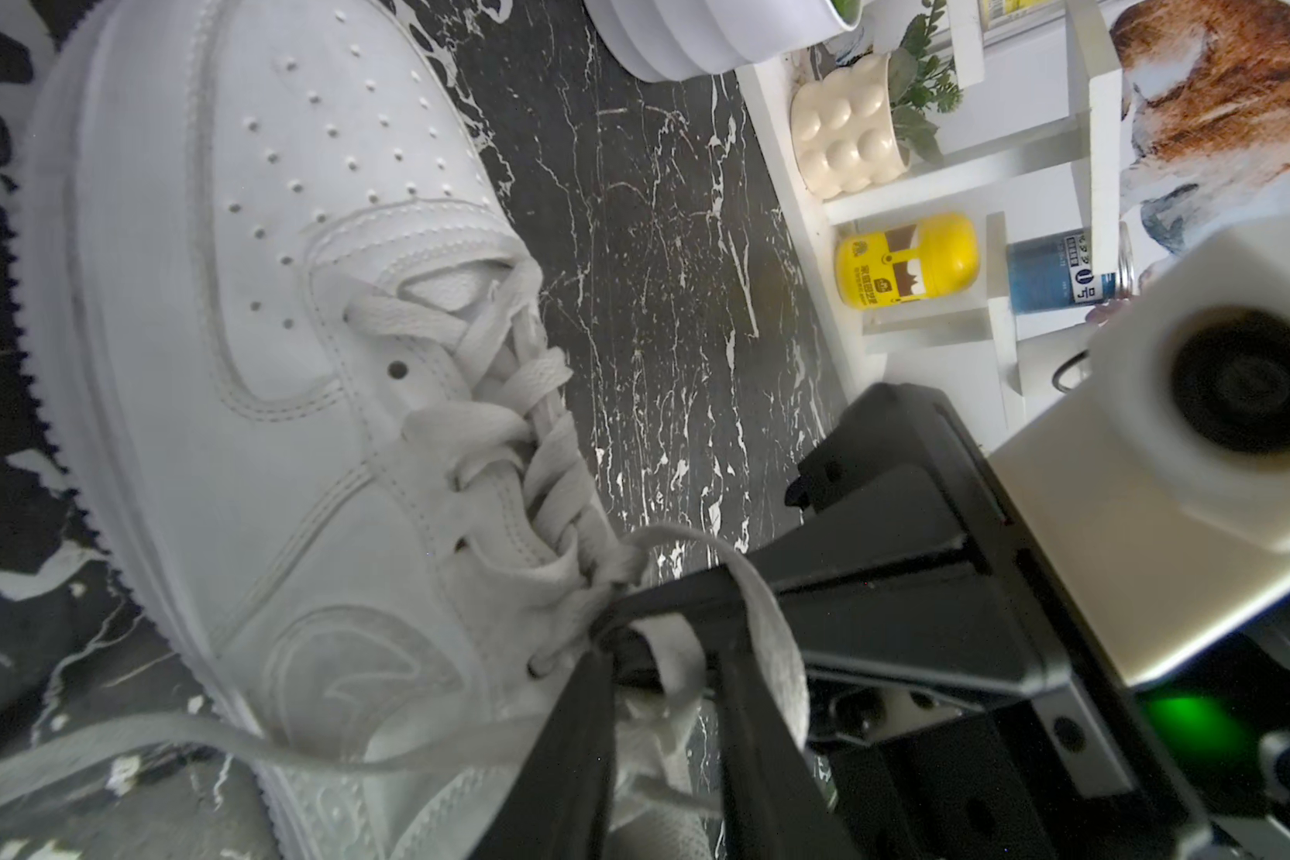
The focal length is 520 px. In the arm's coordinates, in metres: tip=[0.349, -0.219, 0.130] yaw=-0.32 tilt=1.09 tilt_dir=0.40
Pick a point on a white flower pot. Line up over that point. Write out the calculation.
White flower pot: at (700, 2)
Going straight down, the gripper lands at: (671, 678)
Offset right in the image ≈ 0.097 m
Offset up in the image ≈ 0.234 m
Image right, in the arm's axes = (cos(yaw), sin(yaw)) = (cos(-0.32), sin(-0.32)) = (0.949, -0.315)
Image up, in the arm's axes = (-sin(yaw), cos(yaw)) = (0.315, 0.949)
Move = offset right × image right + offset up × image up = 0.097 × (0.949, -0.315) + 0.234 × (0.315, 0.949) = (0.166, 0.192) m
Target = tip + move = (0.349, -0.219) + (0.166, 0.192) = (0.515, -0.027) m
Length of the move = √(0.166² + 0.192²) = 0.254 m
Lined up before the move (within 0.02 m)? 0.254 ≥ 0.02, so no
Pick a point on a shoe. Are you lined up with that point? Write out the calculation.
Shoe: at (297, 370)
Going straight down, the gripper lands at: (671, 678)
Offset right in the image ≈ -0.041 m
Offset up in the image ≈ 0.055 m
Image right, in the arm's axes = (cos(yaw), sin(yaw)) = (cos(-0.32), sin(-0.32)) = (0.949, -0.315)
Image up, in the arm's axes = (-sin(yaw), cos(yaw)) = (0.315, 0.949)
Move = offset right × image right + offset up × image up = -0.041 × (0.949, -0.315) + 0.055 × (0.315, 0.949) = (-0.022, 0.065) m
Target = tip + move = (0.349, -0.219) + (-0.022, 0.065) = (0.327, -0.154) m
Length of the move = √((-0.022)² + 0.065²) = 0.069 m
Lined up (within 0.02 m)? 0.069 ≥ 0.02, so no
